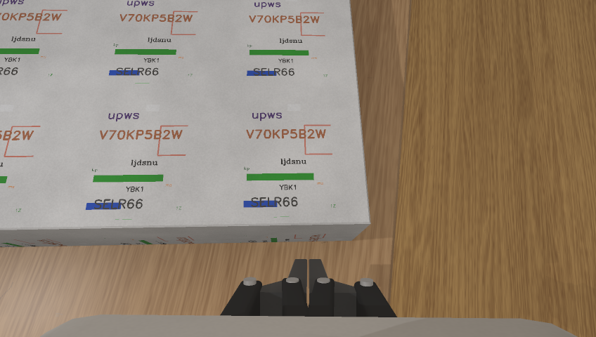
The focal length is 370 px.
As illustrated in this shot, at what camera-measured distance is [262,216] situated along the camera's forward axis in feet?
0.583

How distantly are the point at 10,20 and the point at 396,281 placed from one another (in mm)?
842

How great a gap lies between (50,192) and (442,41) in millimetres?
1152

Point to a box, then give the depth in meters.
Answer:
[179,123], 0.193 meters

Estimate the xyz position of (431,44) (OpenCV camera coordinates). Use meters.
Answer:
(0.398, -0.369, 1.104)

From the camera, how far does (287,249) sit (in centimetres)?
22.6

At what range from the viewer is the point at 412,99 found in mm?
1038

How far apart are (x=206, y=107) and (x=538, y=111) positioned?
3.669ft

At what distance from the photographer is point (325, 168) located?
0.187 meters

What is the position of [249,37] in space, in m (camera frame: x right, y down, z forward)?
(-0.028, -0.075, 0.213)

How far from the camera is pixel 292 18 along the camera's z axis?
21.9 cm

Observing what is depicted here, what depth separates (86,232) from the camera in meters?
0.181

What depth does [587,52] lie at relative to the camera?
3.670 ft

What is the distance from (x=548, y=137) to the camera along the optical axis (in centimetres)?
101.5

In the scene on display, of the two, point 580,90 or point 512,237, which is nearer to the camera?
point 512,237

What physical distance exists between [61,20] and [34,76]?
0.123 ft

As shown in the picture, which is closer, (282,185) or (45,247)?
(282,185)

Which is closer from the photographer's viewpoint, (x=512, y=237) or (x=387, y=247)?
(x=387, y=247)
